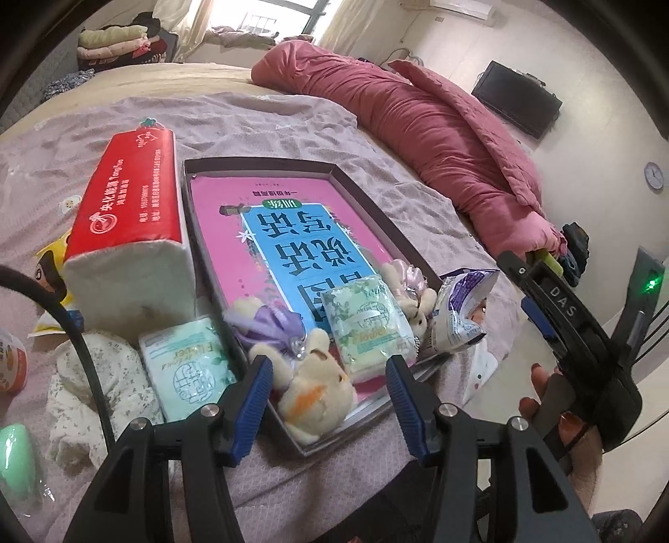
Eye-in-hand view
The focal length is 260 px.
Q1. Tell me the distance from the viewpoint to the spot at (234,198). Measure in inches.
A1. 10.2 inches.

Q2. Given the green tissue pack at (368,323) and the big red tissue block at (125,233), return the one closer to the camera.
A2. The big red tissue block.

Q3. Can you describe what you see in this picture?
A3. I see a bed with a lilac sheet, where a shallow box with a pink and blue bottom holds plush toys and a small pack, with other packs and items around it, and a bunched-up pink quilt and a wall-mounted screen farther back.

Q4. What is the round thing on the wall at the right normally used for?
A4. Telling the time

Q5. whats closer to the camera the cream plush rabbit at (316,395) or the spot at (526,358)
A5. The cream plush rabbit at (316,395).

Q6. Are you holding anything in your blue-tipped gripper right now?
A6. No, there is nothing between my blue-tipped fingers.

